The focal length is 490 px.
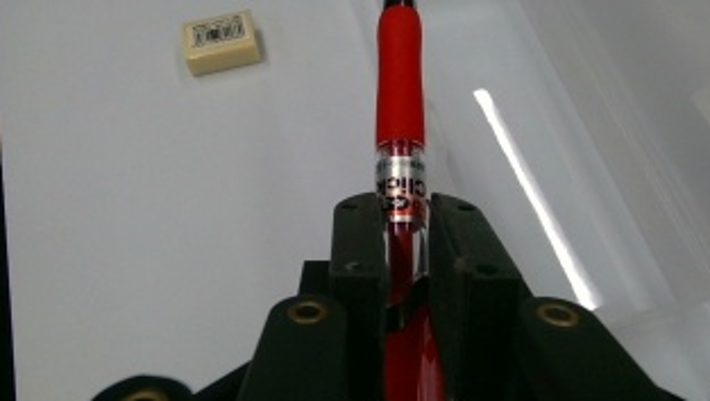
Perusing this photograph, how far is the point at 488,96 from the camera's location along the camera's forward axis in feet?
0.703

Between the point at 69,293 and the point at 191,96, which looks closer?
the point at 69,293

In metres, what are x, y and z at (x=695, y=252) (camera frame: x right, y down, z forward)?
(0.124, 0.019, 0.179)

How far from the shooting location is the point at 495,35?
0.230m

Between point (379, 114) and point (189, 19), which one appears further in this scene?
point (189, 19)

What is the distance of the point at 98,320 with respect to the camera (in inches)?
6.99

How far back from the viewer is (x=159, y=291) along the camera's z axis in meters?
0.182

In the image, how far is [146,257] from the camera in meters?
0.188

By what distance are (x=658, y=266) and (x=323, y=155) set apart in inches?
5.23

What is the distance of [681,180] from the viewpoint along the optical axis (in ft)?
0.632

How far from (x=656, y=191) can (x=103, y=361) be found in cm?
21.4

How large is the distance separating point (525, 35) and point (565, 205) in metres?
0.089

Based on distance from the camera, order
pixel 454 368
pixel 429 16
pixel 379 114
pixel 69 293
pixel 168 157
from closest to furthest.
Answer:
pixel 454 368, pixel 379 114, pixel 69 293, pixel 168 157, pixel 429 16

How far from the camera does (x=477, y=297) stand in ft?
0.221

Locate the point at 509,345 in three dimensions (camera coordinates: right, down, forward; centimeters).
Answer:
(2.1, 2.0, 6.9)

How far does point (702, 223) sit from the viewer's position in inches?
7.26

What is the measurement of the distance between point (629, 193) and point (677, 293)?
40mm

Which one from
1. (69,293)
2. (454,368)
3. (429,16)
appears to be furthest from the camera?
(429,16)

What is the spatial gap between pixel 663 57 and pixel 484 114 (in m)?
0.089

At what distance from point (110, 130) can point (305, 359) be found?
0.194 metres

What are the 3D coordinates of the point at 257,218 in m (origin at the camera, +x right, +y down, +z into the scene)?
(-0.038, 0.007, 0.193)

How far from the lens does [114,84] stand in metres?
0.227

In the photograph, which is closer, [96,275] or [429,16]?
[96,275]
